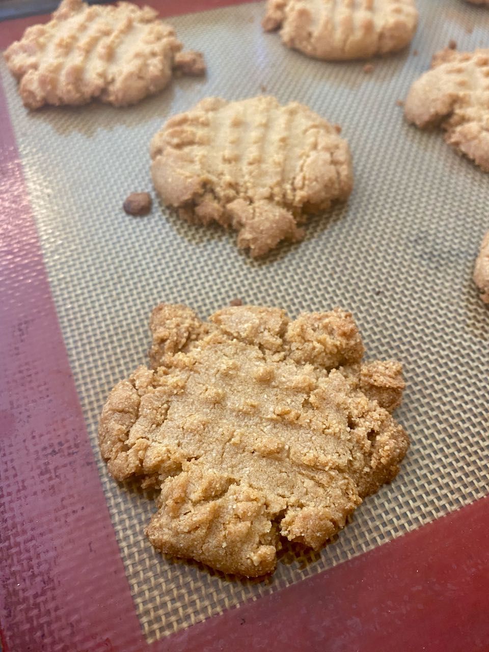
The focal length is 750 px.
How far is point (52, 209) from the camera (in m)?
0.226
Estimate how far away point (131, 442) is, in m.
0.176
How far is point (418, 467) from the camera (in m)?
0.180
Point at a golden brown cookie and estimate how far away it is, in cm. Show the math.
Location: (253, 432)
Endpoints: (107, 461), (399, 401)
Apparent size = sqrt((399 - 107)^2 + (461 - 401)^2) = 298 px
True size: about 7.0 cm
Distance = focal length * true size / apparent size = 750 * 7.0 / 298 = 17.6 cm
